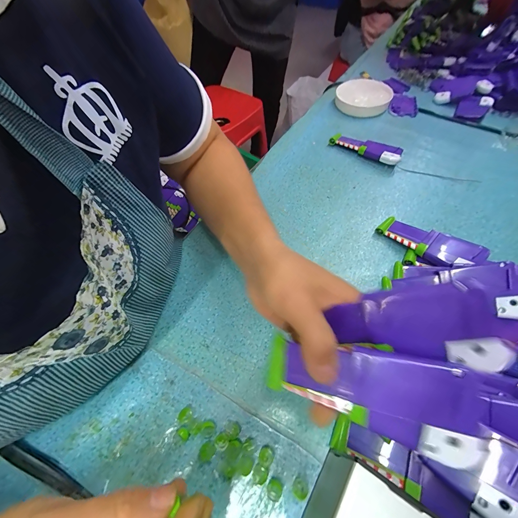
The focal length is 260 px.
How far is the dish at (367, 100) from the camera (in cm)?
50.8
